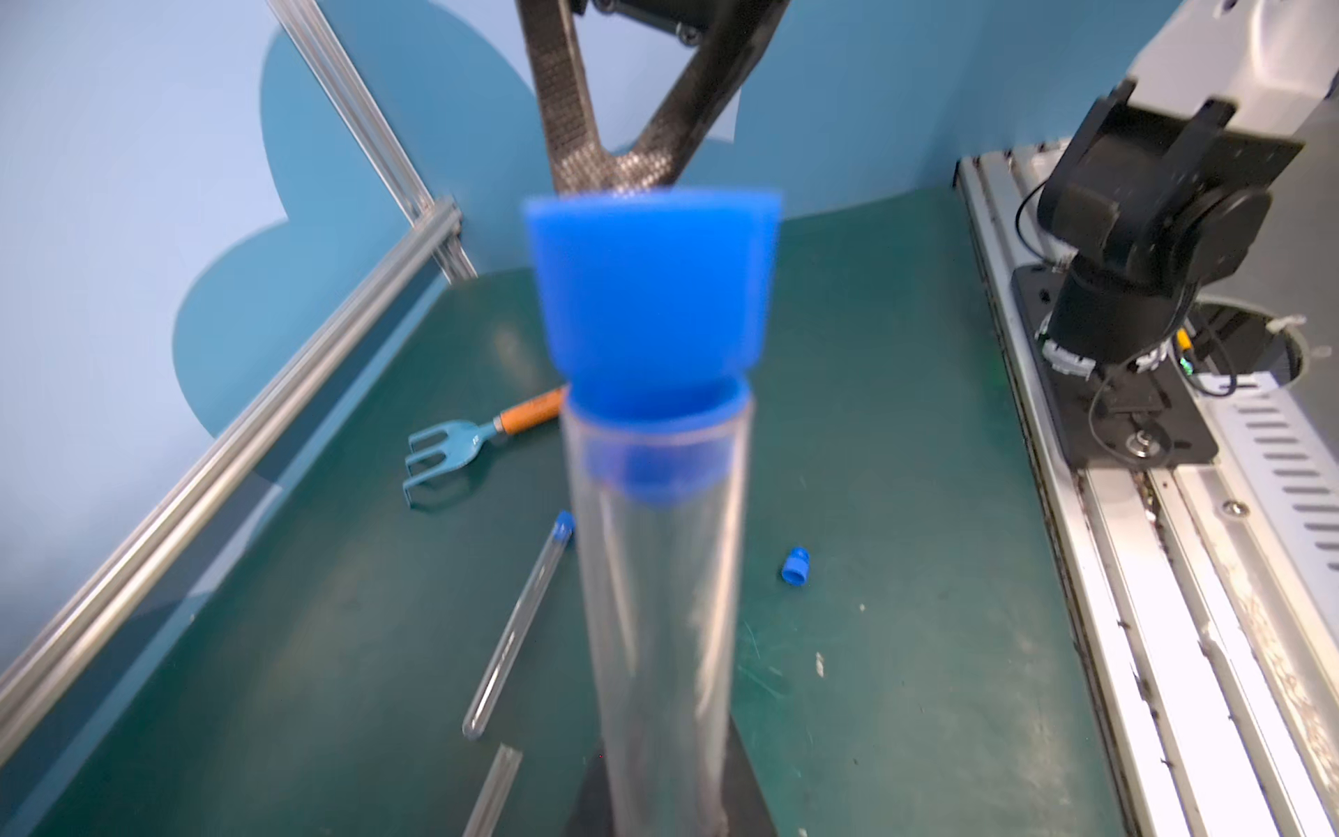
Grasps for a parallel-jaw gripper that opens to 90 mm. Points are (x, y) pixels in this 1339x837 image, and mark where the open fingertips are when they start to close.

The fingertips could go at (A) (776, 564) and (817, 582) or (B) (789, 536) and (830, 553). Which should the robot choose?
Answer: A

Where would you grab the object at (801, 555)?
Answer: [[773, 557], [826, 582]]

